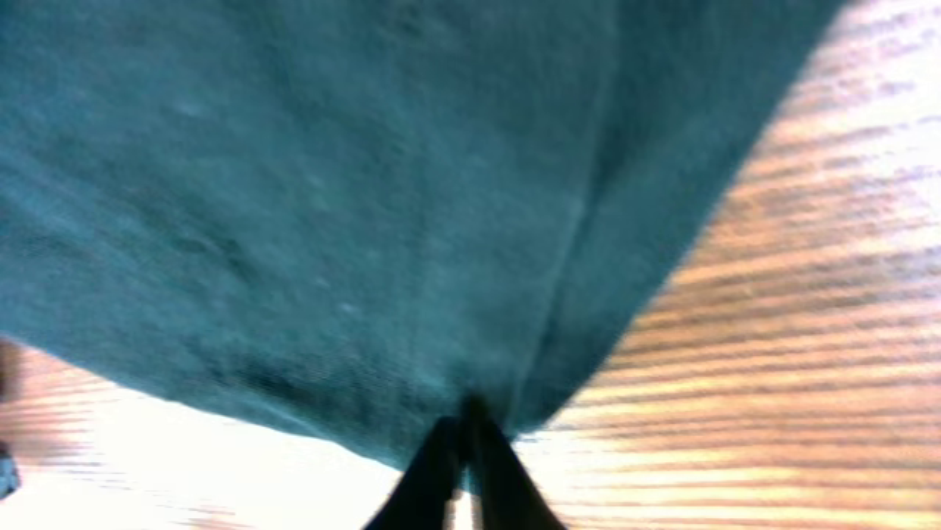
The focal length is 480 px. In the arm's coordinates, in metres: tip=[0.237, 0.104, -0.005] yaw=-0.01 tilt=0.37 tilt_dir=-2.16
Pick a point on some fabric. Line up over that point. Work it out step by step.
Fabric: pixel (358, 200)
Going straight down, the gripper lands at: (473, 403)
Gap right in the image ≈ -0.017 m
Gap up in the image ≈ 0.049 m
Image right, in the arm's axes = (cos(yaw), sin(yaw)) = (cos(-0.01), sin(-0.01)) = (1.000, -0.010)
Image up, in the arm's axes = (-sin(yaw), cos(yaw)) = (0.010, 1.000)
Move = gap right · image right + gap up · image up = -0.017 · (1.000, -0.010) + 0.049 · (0.010, 1.000) = (-0.017, 0.049) m
Goal = tip + move = (0.237, 0.104) + (-0.017, 0.049) = (0.220, 0.153) m
Length of the move = √((-0.017)² + 0.049²) = 0.052 m
Lined up before the move (within 0.02 m)? 0.052 ≥ 0.02, so no
